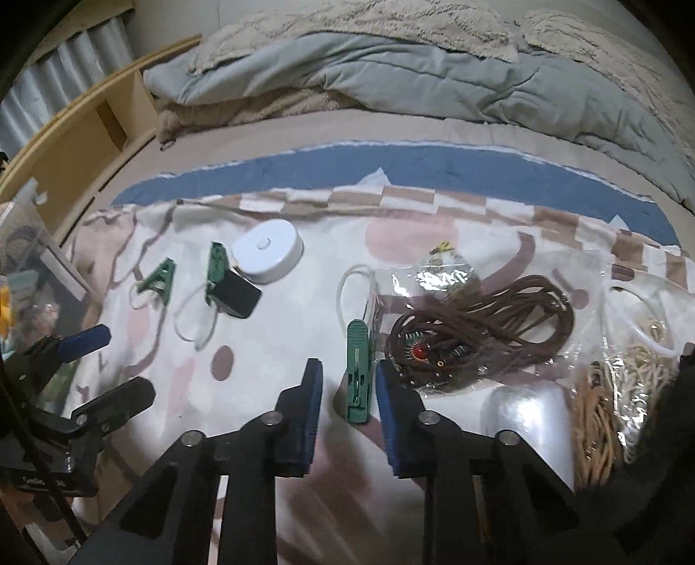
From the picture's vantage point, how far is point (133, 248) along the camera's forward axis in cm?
25.5

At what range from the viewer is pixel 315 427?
8.4 centimetres

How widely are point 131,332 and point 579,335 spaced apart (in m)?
0.35

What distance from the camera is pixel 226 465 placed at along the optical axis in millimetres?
63

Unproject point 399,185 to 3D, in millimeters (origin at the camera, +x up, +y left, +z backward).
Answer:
(93, -41, -205)

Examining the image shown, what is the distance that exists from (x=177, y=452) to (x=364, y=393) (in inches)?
3.59

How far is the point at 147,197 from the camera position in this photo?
31.2 cm

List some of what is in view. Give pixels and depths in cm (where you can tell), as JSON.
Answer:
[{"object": "bagged brown cord", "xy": [482, 330]}, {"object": "blanket", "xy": [269, 348], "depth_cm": 15.9}]

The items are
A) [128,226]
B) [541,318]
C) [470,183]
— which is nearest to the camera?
[541,318]

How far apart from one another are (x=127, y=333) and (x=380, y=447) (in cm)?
24.8

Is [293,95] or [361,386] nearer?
[361,386]

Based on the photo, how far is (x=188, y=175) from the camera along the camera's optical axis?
1.081 feet

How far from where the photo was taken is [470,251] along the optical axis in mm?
153

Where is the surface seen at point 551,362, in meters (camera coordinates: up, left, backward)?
(-0.035, -0.110, -0.114)

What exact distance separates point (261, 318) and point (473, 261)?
0.14 m

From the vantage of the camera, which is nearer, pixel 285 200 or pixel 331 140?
pixel 285 200

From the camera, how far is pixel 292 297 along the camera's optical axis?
17.4cm

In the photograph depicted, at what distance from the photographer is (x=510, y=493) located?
0.04m
